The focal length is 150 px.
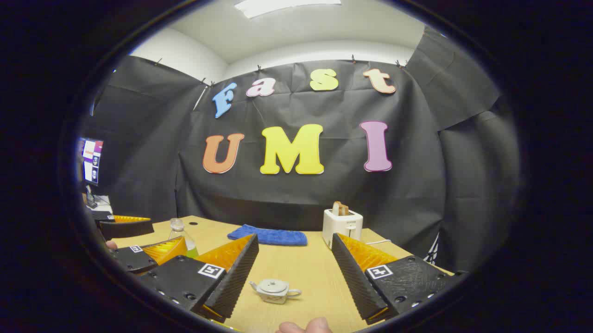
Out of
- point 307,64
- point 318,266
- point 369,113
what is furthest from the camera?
point 307,64

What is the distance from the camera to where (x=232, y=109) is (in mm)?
951

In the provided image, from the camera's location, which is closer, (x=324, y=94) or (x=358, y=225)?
(x=358, y=225)

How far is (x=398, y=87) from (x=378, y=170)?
2.298 feet

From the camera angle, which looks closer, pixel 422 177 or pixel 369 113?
pixel 422 177

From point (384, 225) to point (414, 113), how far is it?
2.583 ft

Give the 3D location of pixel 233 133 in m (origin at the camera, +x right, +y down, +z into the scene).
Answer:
(-0.445, -0.280, 0.904)

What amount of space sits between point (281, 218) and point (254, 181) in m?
0.279

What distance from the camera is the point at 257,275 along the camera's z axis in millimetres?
312

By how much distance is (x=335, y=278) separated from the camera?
0.308m

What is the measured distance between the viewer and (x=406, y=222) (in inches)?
24.12

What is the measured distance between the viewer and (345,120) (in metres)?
0.771

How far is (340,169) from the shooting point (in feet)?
2.428

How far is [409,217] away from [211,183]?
1.226 m

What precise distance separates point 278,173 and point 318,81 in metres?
0.785

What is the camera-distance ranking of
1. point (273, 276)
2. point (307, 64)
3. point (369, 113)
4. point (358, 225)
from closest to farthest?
1. point (273, 276)
2. point (358, 225)
3. point (369, 113)
4. point (307, 64)

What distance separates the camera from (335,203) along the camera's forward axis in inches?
25.73

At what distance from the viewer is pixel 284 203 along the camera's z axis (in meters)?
0.764

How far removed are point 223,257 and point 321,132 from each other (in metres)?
0.796

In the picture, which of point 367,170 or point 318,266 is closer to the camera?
point 318,266

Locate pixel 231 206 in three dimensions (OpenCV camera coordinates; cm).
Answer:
(-40.4, 24.9, 80.1)

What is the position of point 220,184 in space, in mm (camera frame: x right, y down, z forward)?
(-494, 104, 830)

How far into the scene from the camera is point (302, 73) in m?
0.909
